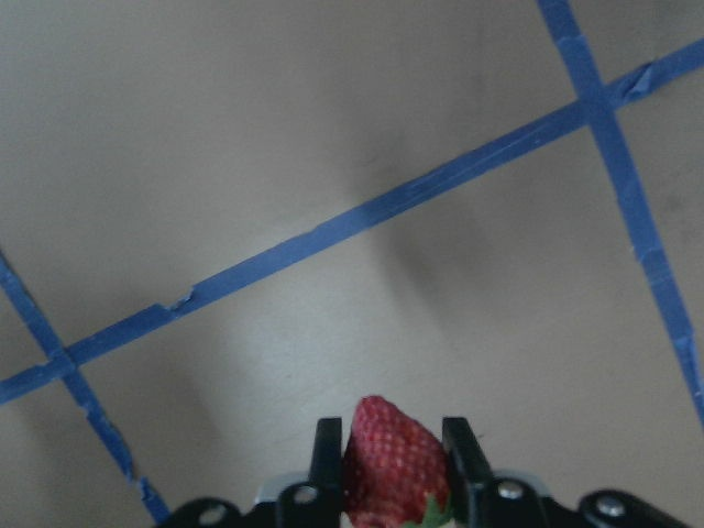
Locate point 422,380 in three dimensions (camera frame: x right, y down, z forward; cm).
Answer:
(3.0, 4.9, 21.8)

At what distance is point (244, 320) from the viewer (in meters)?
0.215

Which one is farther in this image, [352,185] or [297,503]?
[352,185]

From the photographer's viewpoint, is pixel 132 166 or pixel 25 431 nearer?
pixel 132 166

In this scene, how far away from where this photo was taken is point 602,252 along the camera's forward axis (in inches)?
7.91

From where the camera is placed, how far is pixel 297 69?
0.191 m

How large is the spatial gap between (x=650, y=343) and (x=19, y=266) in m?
0.264

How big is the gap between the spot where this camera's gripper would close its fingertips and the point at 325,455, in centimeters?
3.4

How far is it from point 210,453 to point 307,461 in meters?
0.044

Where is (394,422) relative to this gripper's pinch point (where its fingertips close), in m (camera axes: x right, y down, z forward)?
(-0.001, -0.015, -0.020)

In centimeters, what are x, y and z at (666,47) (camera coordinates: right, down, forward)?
(11.2, -7.8, 18.2)

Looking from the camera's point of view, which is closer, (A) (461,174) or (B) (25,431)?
(A) (461,174)

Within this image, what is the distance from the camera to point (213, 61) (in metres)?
0.191

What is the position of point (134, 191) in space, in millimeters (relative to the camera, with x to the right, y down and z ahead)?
(-88, -30, 204)

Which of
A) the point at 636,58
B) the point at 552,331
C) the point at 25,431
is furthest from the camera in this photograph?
the point at 25,431

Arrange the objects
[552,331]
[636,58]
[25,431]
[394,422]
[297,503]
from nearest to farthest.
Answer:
[297,503], [394,422], [636,58], [552,331], [25,431]

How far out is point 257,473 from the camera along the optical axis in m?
0.232

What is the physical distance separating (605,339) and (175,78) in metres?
0.199

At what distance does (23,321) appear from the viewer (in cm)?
22.0

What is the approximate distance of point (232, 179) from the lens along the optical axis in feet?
0.661

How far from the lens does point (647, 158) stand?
0.192 metres

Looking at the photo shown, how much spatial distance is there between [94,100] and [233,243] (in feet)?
0.249

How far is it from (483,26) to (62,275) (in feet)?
0.637

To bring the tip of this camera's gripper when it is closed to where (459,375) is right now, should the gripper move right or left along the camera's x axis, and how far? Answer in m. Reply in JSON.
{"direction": "right", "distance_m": 0.032}

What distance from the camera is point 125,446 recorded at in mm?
232

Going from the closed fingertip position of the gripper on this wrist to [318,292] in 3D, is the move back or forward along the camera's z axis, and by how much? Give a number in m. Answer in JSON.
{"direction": "forward", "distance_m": 0.050}

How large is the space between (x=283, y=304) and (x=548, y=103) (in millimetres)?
129
